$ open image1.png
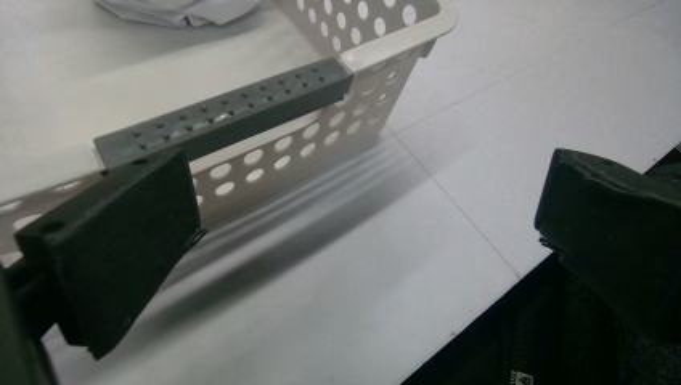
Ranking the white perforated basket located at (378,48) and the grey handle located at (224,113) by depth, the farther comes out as the white perforated basket.
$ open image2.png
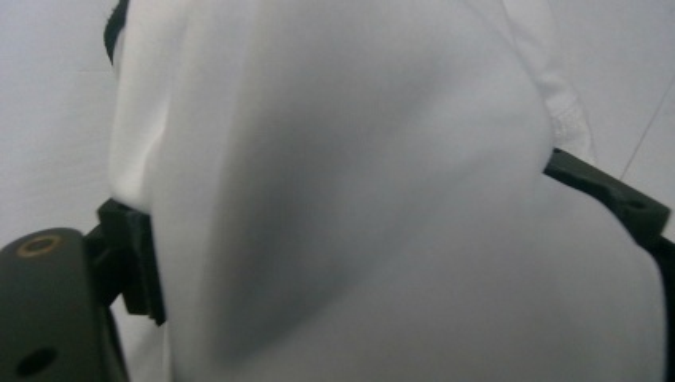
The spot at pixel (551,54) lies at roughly 13 cm from the camera.
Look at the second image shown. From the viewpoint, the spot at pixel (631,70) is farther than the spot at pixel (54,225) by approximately 3 cm.
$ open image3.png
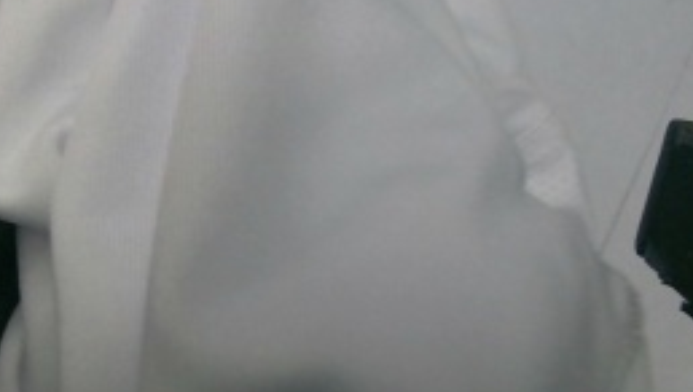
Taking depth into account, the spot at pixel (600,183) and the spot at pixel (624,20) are 6 cm apart.
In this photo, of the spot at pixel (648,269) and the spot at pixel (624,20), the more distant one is the spot at pixel (624,20).
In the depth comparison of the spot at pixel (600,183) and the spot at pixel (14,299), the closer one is the spot at pixel (14,299).
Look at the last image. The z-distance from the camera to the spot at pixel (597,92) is 17 cm.
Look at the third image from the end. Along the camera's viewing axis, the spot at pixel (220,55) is 23 cm out.
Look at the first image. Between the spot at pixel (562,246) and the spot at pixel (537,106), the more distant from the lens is the spot at pixel (537,106).
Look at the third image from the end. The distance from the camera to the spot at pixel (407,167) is 21 cm.
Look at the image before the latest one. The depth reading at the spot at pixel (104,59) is 11 cm.
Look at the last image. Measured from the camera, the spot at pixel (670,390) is 15 cm away.
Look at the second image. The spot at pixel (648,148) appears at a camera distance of 13 cm.
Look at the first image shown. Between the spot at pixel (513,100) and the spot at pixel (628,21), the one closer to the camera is the spot at pixel (513,100).
